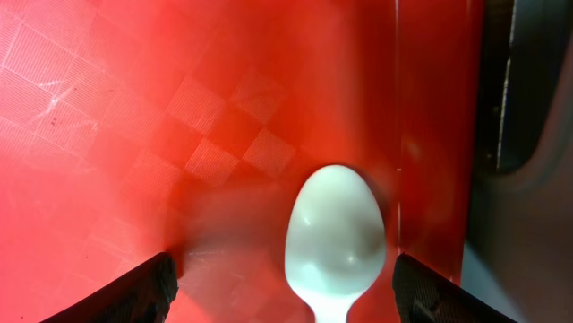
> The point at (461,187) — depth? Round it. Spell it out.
Eight centimetres.
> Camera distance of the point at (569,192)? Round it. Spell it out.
Seven centimetres.
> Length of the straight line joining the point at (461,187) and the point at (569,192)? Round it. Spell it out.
Two centimetres.
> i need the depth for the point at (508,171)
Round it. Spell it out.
Eight centimetres.
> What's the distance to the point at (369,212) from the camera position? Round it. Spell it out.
Ten centimetres.
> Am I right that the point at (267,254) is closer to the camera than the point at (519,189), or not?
No.
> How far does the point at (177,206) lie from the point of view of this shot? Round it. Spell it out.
Nine centimetres.
